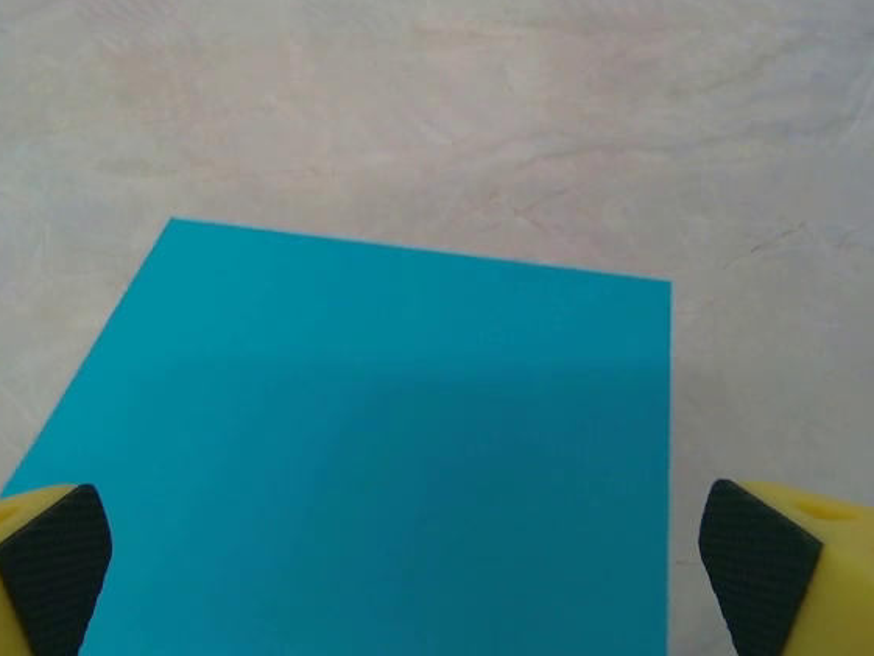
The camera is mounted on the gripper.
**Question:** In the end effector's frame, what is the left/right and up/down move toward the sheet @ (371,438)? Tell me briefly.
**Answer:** Go 9 millimetres to the left and 53 millimetres down.

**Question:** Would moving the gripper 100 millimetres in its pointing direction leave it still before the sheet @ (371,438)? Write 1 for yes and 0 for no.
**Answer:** 0

